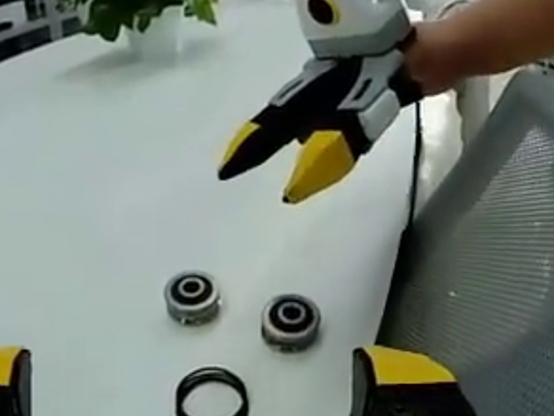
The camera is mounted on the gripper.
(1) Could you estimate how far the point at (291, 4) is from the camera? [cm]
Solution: Around 159.5 cm
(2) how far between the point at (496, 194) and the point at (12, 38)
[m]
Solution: Around 3.039 m
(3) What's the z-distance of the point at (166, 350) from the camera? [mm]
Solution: Around 265 mm
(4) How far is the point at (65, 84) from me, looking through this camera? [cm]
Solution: Around 74.4 cm
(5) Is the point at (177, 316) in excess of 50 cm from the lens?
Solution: No
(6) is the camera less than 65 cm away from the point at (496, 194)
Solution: Yes
